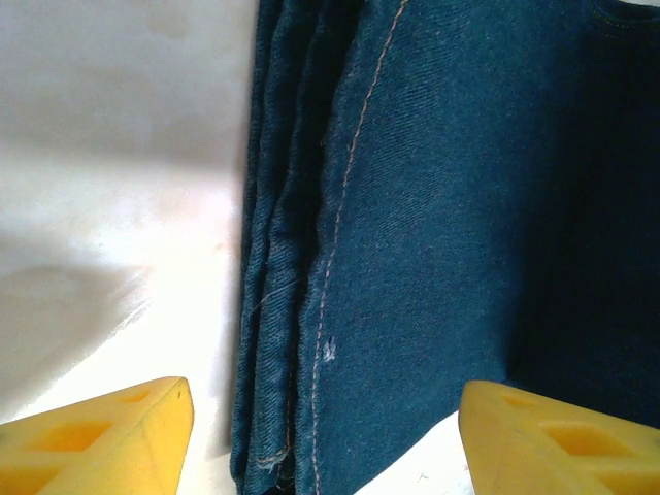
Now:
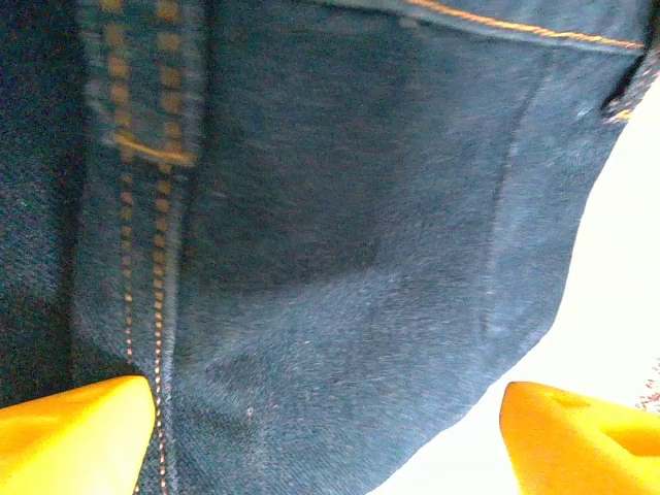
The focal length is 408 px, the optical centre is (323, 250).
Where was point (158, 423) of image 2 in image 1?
moved
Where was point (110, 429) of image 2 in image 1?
on the gripper
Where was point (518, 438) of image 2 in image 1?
on the gripper
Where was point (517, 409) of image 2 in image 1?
on the gripper
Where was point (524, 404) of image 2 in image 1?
on the gripper
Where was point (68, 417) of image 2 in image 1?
on the gripper
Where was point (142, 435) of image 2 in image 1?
on the gripper
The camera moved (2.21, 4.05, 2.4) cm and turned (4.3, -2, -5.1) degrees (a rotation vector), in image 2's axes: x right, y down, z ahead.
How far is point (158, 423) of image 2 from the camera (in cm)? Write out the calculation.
Same point in image 1: it moved, so can't triangulate
Depth ≈ 9.5 cm
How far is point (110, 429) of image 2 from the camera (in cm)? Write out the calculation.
Same point in image 1: it moves with the camera, so can't triangulate
Depth ≈ 7.7 cm
